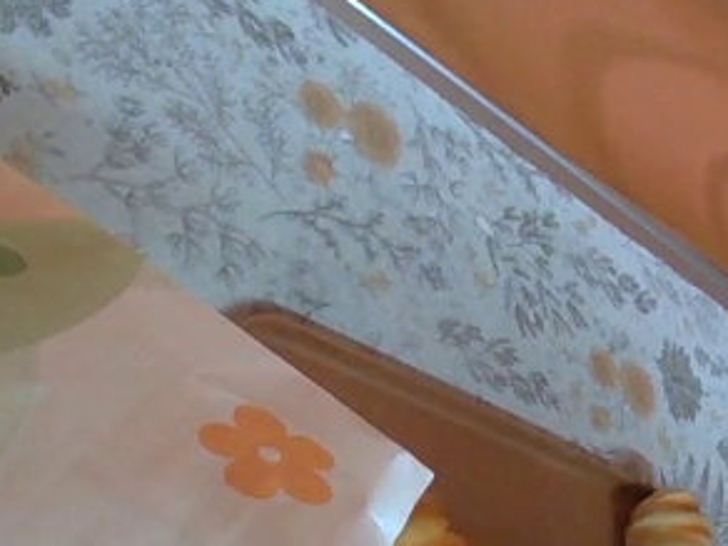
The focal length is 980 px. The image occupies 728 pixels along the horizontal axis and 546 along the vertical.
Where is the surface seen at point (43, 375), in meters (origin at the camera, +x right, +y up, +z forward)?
(-0.082, -0.026, 0.250)

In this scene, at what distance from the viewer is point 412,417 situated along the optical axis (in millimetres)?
499

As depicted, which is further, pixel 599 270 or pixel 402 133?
pixel 599 270

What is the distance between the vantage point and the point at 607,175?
2.410 feet

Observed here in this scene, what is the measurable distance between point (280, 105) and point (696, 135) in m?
0.334

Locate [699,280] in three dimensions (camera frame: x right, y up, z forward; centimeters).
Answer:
(26.8, -0.6, 77.7)

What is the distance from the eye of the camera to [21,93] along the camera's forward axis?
41.3 cm

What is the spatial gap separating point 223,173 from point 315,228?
0.189 ft

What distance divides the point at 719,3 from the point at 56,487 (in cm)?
51.1

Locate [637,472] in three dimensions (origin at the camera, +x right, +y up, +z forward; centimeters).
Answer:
(17.9, -13.1, 62.7)

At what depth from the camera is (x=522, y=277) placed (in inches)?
23.99

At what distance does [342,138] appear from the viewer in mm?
539

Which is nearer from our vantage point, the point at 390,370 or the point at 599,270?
the point at 390,370

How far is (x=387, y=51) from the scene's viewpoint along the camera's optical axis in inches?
23.52

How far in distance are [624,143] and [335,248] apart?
297mm

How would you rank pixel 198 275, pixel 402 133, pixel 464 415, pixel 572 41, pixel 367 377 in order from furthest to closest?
pixel 572 41
pixel 402 133
pixel 464 415
pixel 367 377
pixel 198 275

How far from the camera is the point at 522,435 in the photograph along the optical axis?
0.555 metres

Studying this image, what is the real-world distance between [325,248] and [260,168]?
2.04 inches

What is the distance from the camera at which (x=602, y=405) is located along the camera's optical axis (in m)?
0.625

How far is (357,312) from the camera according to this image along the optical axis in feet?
1.649

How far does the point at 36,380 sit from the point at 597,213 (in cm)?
52.0

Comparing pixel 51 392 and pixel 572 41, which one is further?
pixel 572 41

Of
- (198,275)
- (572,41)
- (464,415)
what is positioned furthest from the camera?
(572,41)
